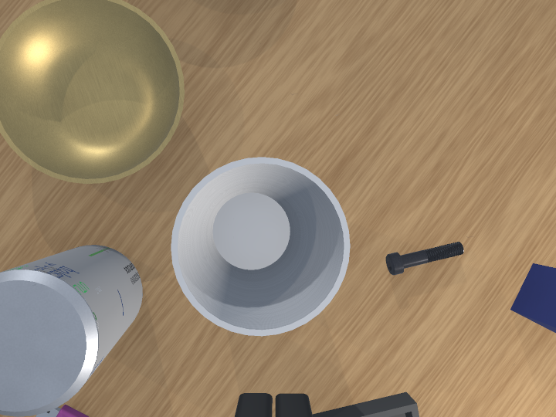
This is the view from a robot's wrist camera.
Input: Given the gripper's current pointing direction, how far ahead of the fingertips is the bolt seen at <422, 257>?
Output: 205 mm
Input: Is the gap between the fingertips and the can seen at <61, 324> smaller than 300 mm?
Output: yes
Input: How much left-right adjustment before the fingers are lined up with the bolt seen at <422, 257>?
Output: right: 103 mm
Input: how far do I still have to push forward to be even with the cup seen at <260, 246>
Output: 206 mm
